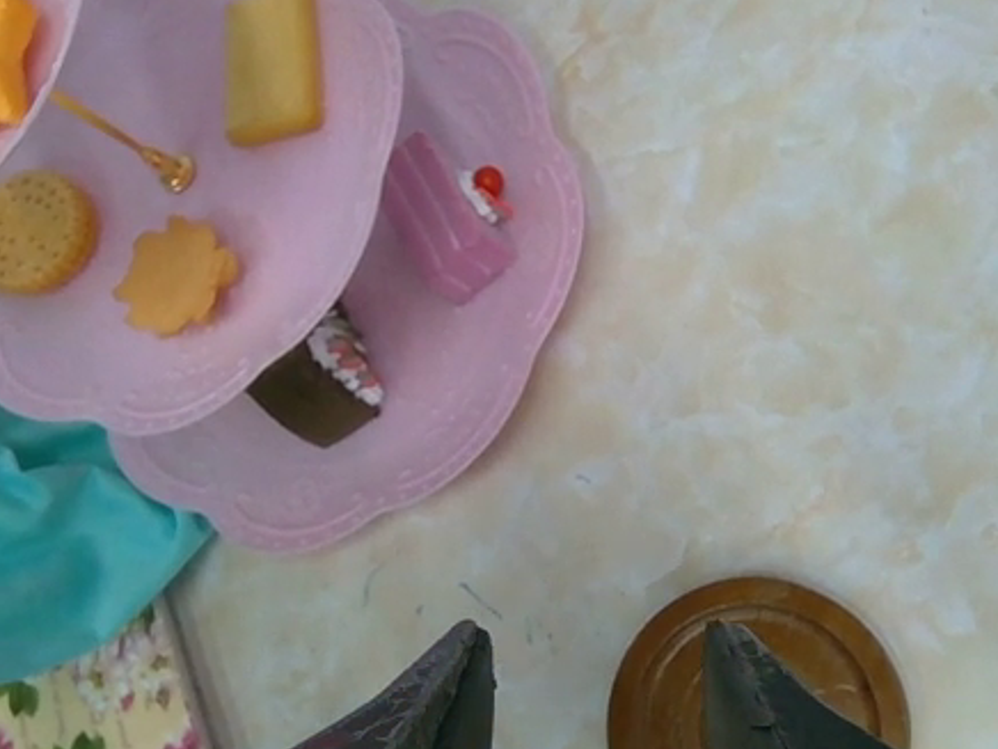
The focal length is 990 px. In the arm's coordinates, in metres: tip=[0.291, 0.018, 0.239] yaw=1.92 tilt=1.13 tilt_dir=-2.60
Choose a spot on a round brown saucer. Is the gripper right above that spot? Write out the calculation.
Round brown saucer: pixel (832, 653)
Where the gripper would land: (848, 689)
Offset right in the image ≈ -0.003 m
Offset up in the image ≈ 0.012 m
Image right, in the arm's axes = (cos(yaw), sin(yaw)) = (cos(1.92), sin(1.92)) = (-0.342, 0.940)
Image up, in the arm's axes = (-sin(yaw), cos(yaw)) = (-0.940, -0.342)
Move = offset right · image right + offset up · image up = -0.003 · (-0.342, 0.940) + 0.012 · (-0.940, -0.342) = (-0.010, -0.007) m
New position = tip + move = (0.291, 0.018) + (-0.010, -0.007) = (0.281, 0.011) m
Length of the move = √((-0.010)² + (-0.007)²) = 0.012 m
Lined up (within 0.02 m)? 0.012 < 0.02, so yes
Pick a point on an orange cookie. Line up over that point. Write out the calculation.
Orange cookie: pixel (186, 266)
Where the gripper would land: (848, 689)
Offset right in the image ≈ -0.197 m
Offset up in the image ≈ 0.140 m
Image right, in the arm's axes = (cos(yaw), sin(yaw)) = (cos(1.92), sin(1.92)) = (-0.342, 0.940)
Image up, in the arm's axes = (-sin(yaw), cos(yaw)) = (-0.940, -0.342)
Move = offset right · image right + offset up · image up = -0.197 · (-0.342, 0.940) + 0.140 · (-0.940, -0.342) = (-0.064, -0.233) m
New position = tip + move = (0.291, 0.018) + (-0.064, -0.233) = (0.227, -0.215) m
Length of the move = √((-0.064)² + (-0.233)²) = 0.242 m
Lined up to begin with (within 0.02 m)? 0.242 ≥ 0.02, so no
